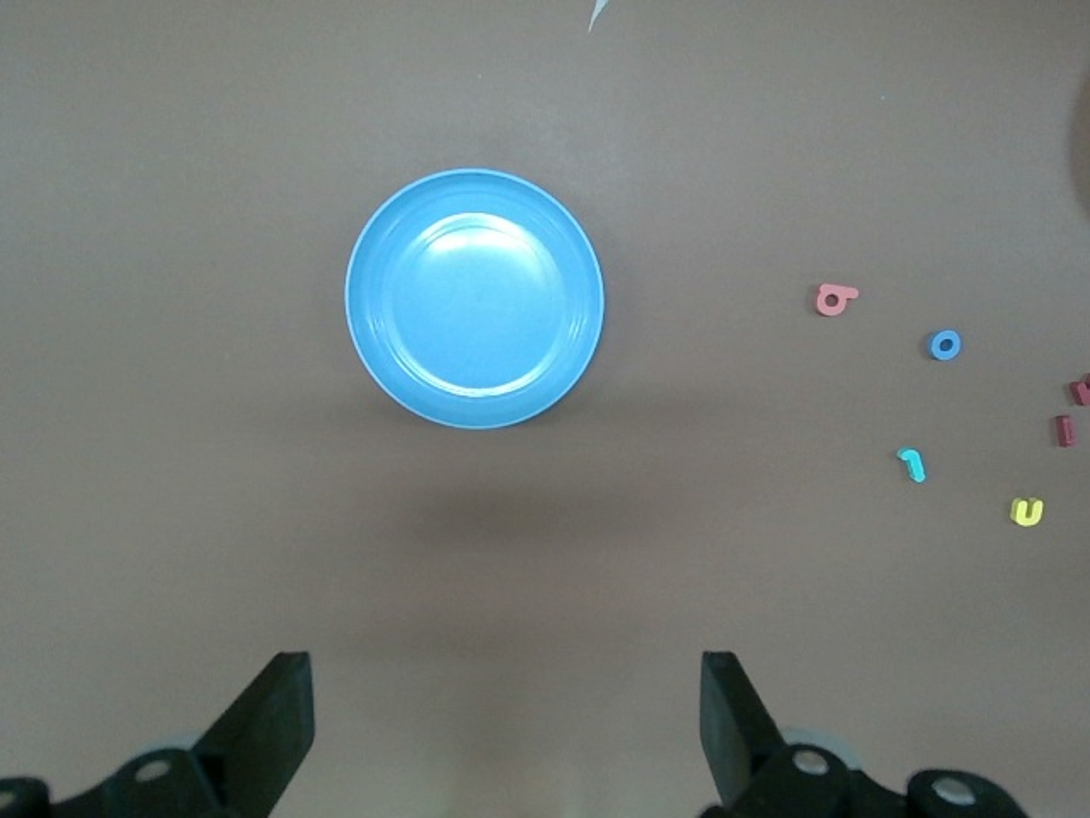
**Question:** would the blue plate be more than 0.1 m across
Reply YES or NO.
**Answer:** YES.

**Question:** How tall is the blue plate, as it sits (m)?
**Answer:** ~0.019 m.

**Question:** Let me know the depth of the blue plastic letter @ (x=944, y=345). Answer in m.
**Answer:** ~0.550 m.

